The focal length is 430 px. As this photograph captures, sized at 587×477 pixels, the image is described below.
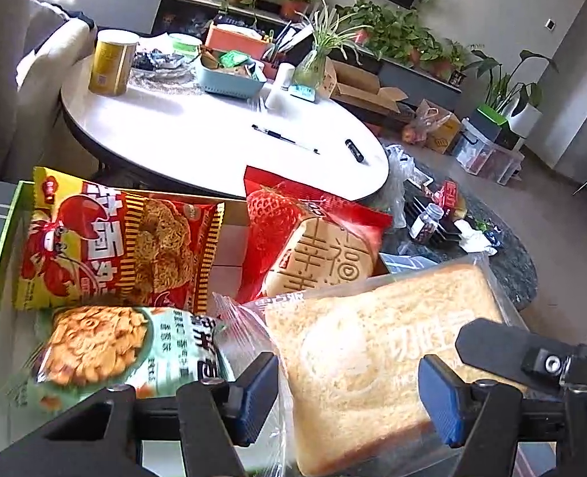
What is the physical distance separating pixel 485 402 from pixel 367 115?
2.331m

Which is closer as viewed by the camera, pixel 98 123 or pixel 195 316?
pixel 195 316

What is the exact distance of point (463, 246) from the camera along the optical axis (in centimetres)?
95.0

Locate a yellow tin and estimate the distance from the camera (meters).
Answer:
(112,60), 0.722 meters

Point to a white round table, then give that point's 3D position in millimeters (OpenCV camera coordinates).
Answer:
(210, 138), at (-153, -182, 758)

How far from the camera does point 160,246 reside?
272 mm

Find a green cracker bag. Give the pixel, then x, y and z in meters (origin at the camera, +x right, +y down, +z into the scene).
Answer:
(118, 355), at (-0.095, 0.060, 0.210)

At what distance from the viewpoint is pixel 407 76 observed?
2496mm

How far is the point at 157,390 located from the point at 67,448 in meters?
0.142

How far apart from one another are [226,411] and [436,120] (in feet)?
8.860

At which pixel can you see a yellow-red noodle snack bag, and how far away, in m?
(118,246), 0.257 m

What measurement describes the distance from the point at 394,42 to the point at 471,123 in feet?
2.456

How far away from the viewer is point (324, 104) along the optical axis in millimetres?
1151

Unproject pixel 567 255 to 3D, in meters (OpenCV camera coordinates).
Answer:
(1.750, 0.089, 2.351)

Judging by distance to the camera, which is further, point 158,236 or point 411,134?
point 411,134

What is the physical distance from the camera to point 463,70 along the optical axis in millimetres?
2661

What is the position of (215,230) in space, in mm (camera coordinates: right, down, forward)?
(-56, -6, 309)

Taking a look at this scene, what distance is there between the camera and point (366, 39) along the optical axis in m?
2.347

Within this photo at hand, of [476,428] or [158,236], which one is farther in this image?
[158,236]

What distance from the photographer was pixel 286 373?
148 millimetres

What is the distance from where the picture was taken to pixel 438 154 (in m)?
2.642

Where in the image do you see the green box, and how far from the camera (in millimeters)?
(0, 318), 196 millimeters

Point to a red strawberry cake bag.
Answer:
(313, 241)
